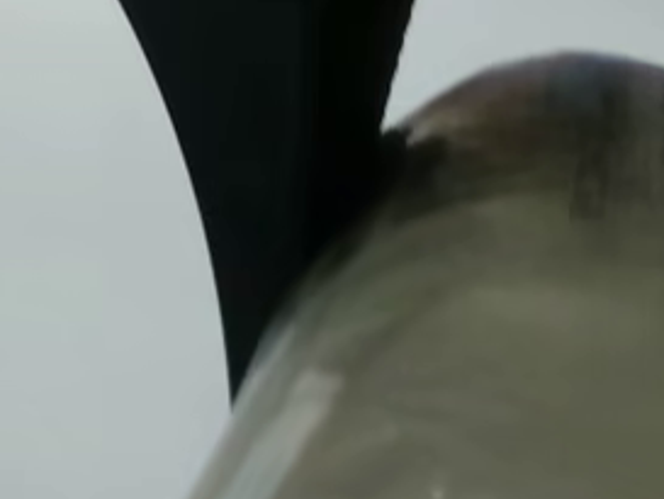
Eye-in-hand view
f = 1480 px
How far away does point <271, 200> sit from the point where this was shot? Looks like 14.5 centimeters.
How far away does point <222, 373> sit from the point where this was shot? Looks like 47.4 centimeters.
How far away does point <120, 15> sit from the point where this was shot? Looks like 57.2 centimeters.
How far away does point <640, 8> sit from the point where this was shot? Looks like 57.4 centimeters.
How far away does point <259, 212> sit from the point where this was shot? Looks like 14.7 centimeters.
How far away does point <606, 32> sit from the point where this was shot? Looks like 56.6 centimeters.
